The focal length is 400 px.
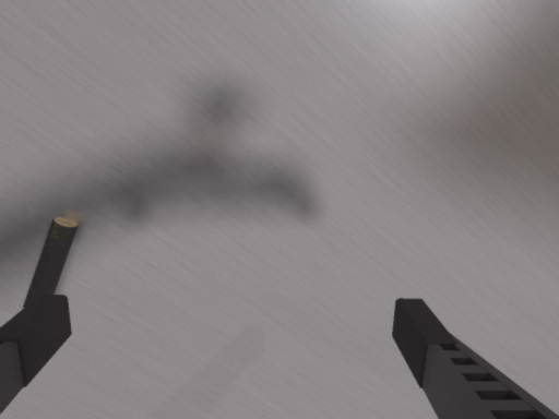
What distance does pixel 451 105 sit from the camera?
193 mm

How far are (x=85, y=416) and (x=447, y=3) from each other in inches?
10.48

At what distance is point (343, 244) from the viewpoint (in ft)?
0.667

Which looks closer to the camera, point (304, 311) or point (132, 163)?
point (132, 163)

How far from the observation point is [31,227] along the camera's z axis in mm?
181

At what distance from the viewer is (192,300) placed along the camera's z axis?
19.9cm

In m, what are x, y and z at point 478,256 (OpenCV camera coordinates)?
(0.107, 0.025, 0.216)

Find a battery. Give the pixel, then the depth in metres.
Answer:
(51, 259), 0.175 metres

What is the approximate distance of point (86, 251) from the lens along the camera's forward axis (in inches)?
7.34

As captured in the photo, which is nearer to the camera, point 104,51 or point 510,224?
point 104,51

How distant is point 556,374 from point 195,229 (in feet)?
0.757

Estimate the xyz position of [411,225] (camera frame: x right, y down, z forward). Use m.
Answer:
(0.067, 0.008, 0.206)

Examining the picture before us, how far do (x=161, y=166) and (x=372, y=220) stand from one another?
105 mm

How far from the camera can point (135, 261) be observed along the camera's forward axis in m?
0.191

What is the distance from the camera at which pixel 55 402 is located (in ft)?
0.664

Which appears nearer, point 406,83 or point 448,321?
point 406,83

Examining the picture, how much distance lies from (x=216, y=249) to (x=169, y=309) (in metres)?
0.039

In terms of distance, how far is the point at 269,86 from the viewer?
0.180 metres
